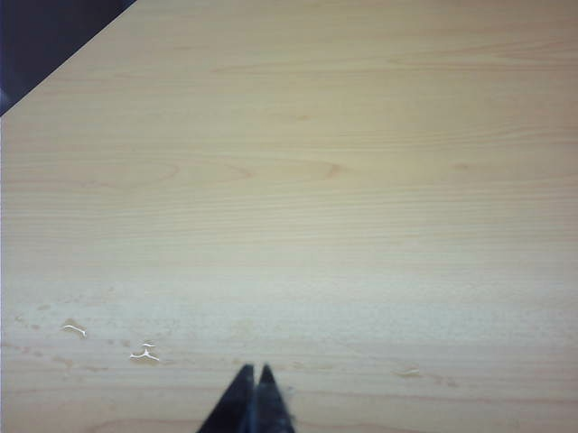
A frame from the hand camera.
The z-distance from the camera to the point at (x=68, y=130) is 40.8 cm.
The depth of the point at (x=421, y=139) exceeds that of the point at (x=238, y=302) by 9.9 cm.
Looking at the point at (x=456, y=217) and the point at (x=361, y=150), the camera sits closer to the point at (x=456, y=217).
